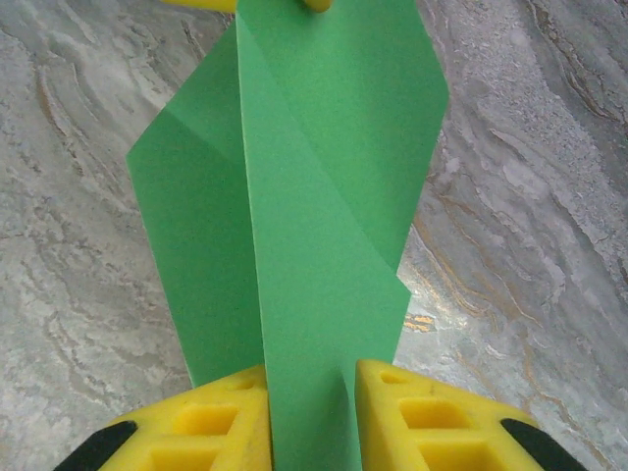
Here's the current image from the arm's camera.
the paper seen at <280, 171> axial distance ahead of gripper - 0.6 in
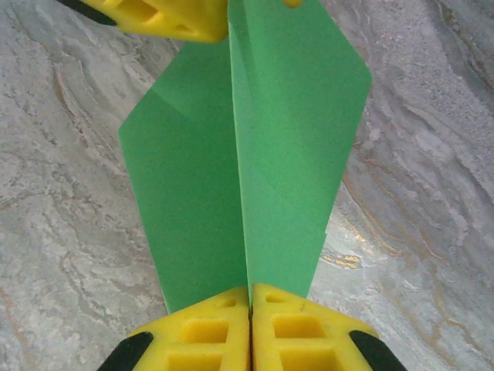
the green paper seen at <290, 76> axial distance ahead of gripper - 3.7 in
